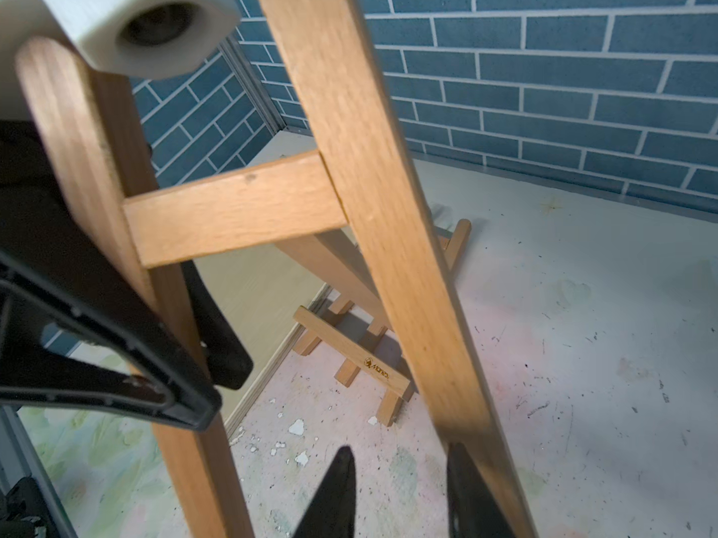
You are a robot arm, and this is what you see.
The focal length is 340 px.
the crossbar left/right of gripper = Left.
fingers to the crossbar forward along the tool axis = 0.020 m.
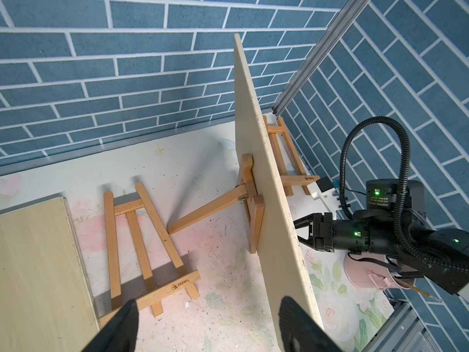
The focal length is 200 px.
the propped easel near x=253, y=213 left/right of gripper = Right.
fingers to the propped easel near x=253, y=213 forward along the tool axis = 0.204 m.
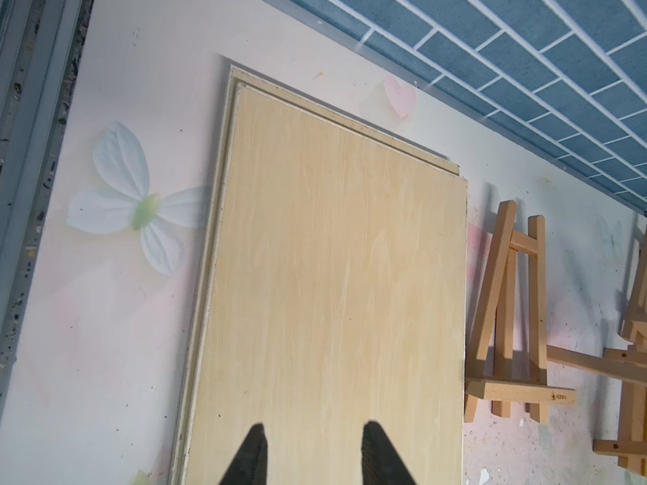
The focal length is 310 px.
the board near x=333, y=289 left/right of gripper = Right.
fingers to the board forward along the tool axis = 0.196 m.
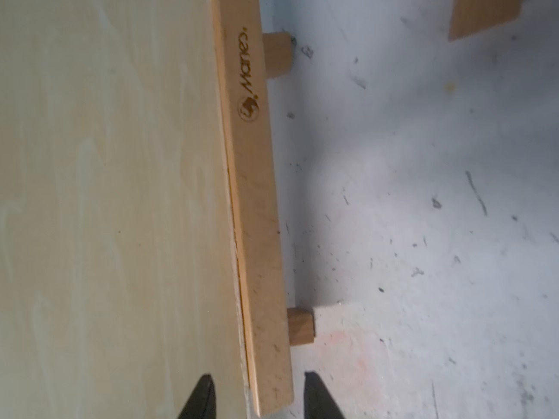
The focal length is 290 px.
fingers to the ledge near x=255, y=220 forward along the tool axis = 0.060 m.
